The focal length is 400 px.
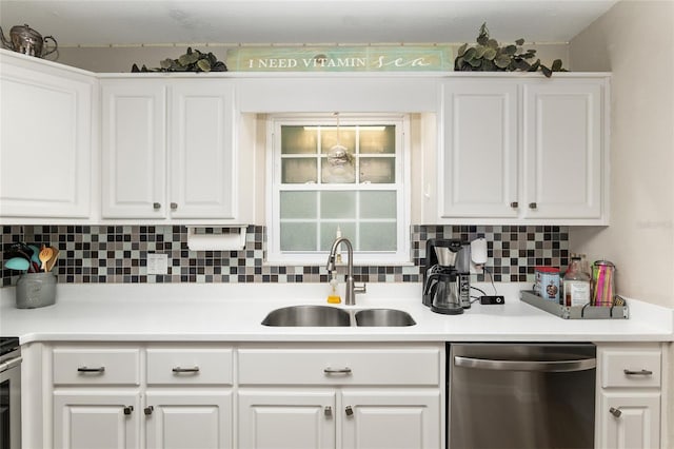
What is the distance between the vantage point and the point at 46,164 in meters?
1.94

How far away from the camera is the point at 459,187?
2053 mm

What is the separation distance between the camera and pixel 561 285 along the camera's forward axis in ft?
6.99

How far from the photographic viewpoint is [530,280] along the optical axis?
2402mm

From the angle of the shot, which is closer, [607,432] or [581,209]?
[607,432]

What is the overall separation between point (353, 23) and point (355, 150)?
0.70 m

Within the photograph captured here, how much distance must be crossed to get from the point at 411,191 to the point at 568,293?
99 cm

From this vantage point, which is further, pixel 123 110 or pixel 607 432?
pixel 123 110

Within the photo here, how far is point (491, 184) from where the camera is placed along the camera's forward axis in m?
2.05

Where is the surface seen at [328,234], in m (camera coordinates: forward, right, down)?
(2.49, -0.06, 0.06)

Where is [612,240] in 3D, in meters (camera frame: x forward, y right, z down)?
(2.05, 1.40, 0.08)

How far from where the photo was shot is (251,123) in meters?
2.24

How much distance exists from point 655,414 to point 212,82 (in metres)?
2.54

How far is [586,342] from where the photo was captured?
172 cm

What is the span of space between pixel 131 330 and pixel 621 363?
82.8 inches

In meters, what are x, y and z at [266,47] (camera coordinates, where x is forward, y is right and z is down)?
(2.32, -0.40, -1.01)

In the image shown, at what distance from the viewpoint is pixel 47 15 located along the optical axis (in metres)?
2.12

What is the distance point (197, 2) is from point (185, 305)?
1.59 m

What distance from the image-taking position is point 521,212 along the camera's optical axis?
2.07 metres

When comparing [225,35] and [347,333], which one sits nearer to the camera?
[347,333]

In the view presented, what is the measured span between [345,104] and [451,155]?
1.95ft
